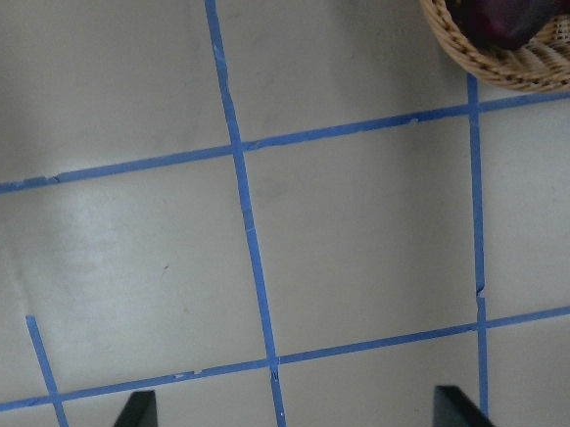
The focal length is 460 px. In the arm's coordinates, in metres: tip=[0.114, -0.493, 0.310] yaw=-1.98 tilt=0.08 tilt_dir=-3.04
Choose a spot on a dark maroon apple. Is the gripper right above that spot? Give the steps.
Dark maroon apple: at (503, 23)
Where the gripper would land: (258, 235)
Gap right in the image ≈ 0.204 m
Gap up in the image ≈ 0.185 m
Image right, in the arm's axes = (cos(yaw), sin(yaw)) = (cos(-1.98), sin(-1.98)) = (-0.398, -0.917)
Image up, in the arm's axes = (-sin(yaw), cos(yaw)) = (0.917, -0.398)
Move = gap right × image right + gap up × image up = 0.204 × (-0.398, -0.917) + 0.185 × (0.917, -0.398) = (0.088, -0.261) m
Target = tip + move = (0.114, -0.493) + (0.088, -0.261) = (0.202, -0.754) m
Distance to move = √(0.088² + (-0.261)²) = 0.275 m
Lined up (within 0.02 m)? 0.275 ≥ 0.02, so no
